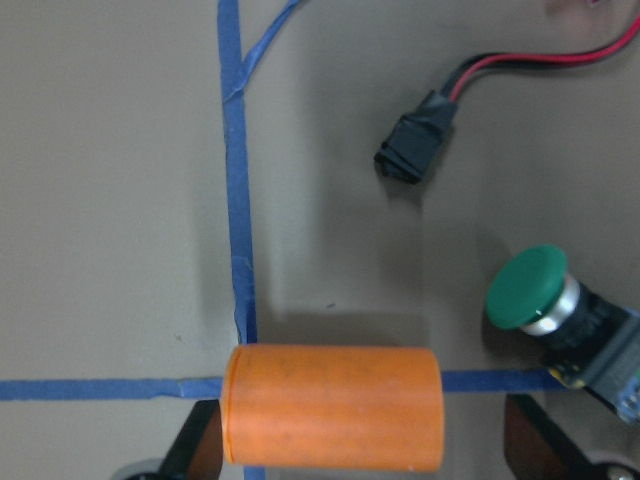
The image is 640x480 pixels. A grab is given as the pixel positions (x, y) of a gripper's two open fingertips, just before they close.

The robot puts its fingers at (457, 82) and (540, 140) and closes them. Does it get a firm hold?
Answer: No

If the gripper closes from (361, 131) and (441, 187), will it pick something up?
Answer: Yes

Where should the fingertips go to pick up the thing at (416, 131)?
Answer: [[388, 86], [472, 139]]

